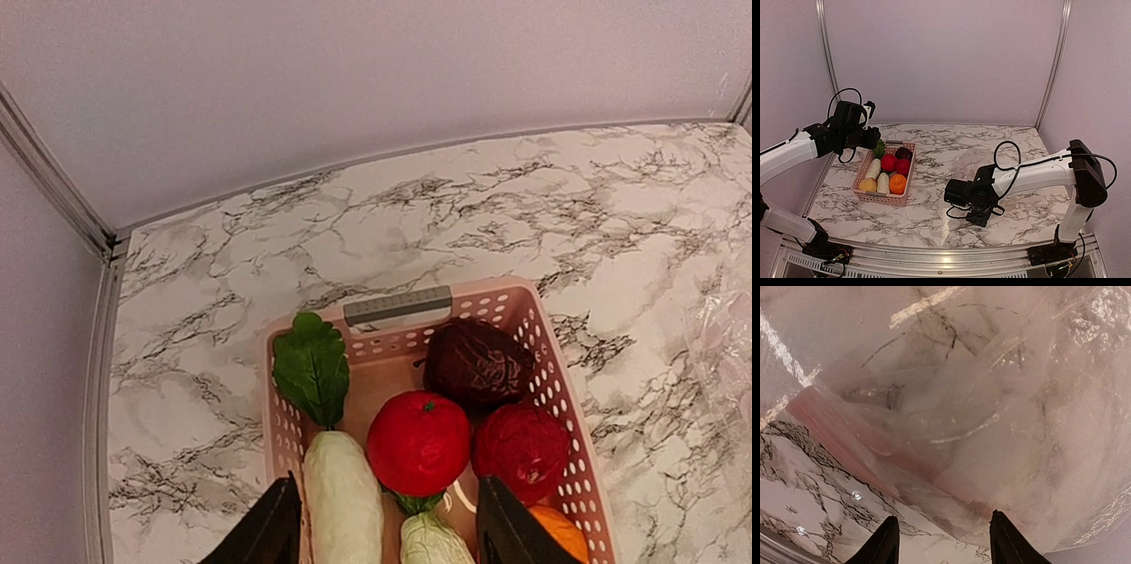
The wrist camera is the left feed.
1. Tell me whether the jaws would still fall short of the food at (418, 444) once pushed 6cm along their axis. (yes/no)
Yes
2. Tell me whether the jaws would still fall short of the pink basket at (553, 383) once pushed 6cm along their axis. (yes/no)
Yes
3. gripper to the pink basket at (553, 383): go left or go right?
right
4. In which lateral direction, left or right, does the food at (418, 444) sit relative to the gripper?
right
